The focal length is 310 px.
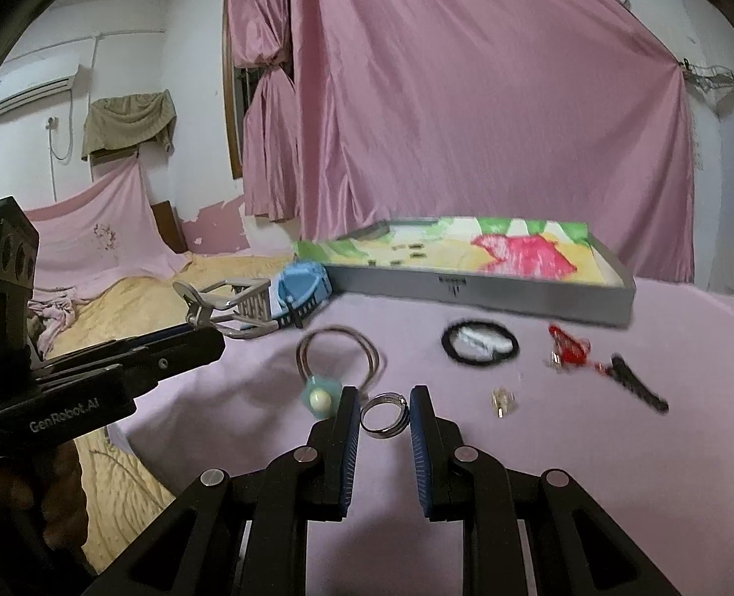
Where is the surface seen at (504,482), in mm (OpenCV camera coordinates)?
(34, 45, 60)

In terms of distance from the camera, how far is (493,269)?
13.20 inches

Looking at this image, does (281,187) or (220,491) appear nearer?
(220,491)

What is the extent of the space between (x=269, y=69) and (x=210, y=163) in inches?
31.03

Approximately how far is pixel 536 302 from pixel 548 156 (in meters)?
0.906

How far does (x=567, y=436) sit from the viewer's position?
0.399 ft

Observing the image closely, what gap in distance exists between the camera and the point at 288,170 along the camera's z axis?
146.0cm

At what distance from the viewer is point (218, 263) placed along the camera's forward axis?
1.844 m

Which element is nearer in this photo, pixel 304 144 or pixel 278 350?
pixel 278 350

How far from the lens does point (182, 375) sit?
0.214 metres

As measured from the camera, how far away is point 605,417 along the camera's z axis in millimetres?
124

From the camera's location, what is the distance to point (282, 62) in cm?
125.7

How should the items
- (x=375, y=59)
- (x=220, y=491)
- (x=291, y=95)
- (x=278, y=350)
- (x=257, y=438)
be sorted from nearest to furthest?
(x=220, y=491) < (x=257, y=438) < (x=278, y=350) < (x=375, y=59) < (x=291, y=95)

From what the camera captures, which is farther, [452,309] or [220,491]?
[452,309]

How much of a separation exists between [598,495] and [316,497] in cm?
12.5

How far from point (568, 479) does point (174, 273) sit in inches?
91.42

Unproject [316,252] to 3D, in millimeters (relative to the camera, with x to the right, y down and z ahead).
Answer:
(-62, -56, 373)

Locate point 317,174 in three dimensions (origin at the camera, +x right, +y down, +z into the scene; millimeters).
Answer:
(-199, -498, 1156)

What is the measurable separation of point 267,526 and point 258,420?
12.8 centimetres

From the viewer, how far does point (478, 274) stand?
0.235 meters

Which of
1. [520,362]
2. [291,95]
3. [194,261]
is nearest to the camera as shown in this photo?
[520,362]

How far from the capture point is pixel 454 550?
3.33 inches

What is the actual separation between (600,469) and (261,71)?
2.028 metres
